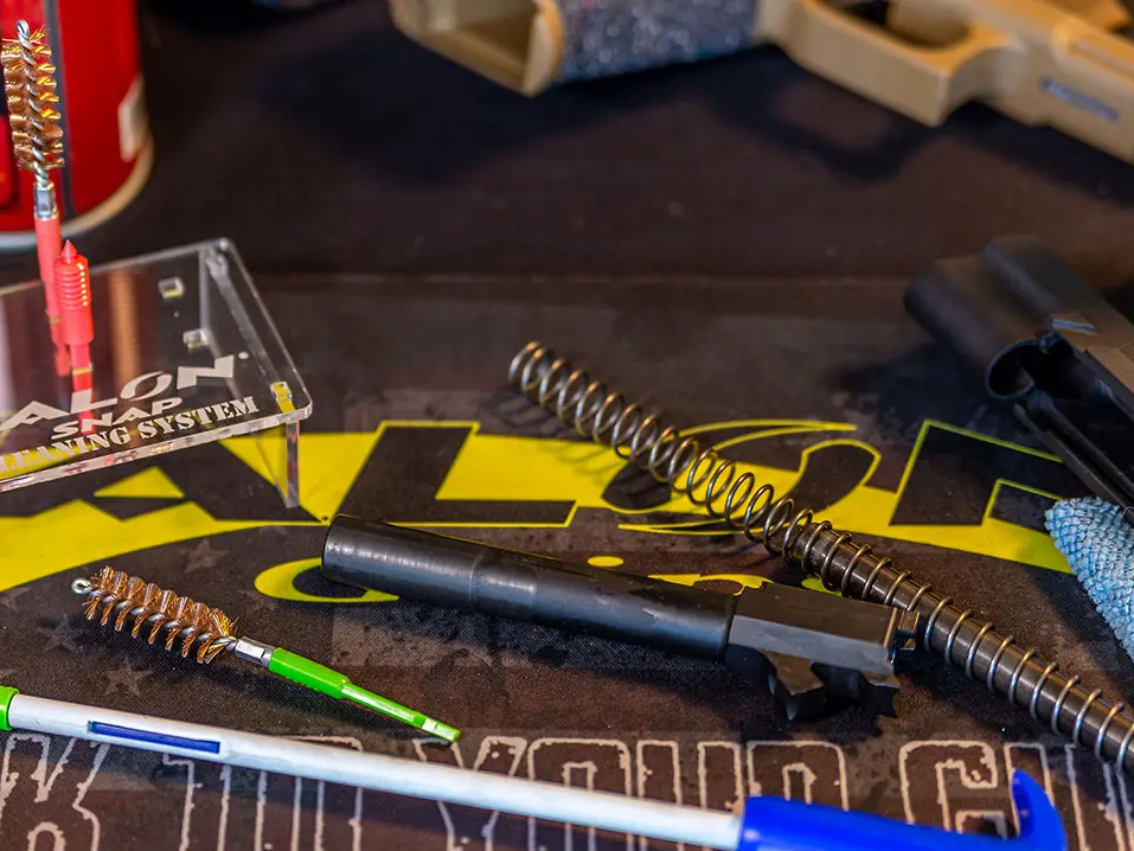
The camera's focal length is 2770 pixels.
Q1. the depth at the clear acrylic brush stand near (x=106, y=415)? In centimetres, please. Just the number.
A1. 54.9

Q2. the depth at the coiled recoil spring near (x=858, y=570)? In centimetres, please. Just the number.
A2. 53.0

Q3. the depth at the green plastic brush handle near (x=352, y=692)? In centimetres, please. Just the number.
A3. 51.9

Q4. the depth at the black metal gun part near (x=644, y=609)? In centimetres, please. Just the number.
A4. 52.1

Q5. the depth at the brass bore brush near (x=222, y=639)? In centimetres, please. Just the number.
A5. 52.4

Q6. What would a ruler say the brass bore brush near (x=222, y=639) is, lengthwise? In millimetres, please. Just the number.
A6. 79

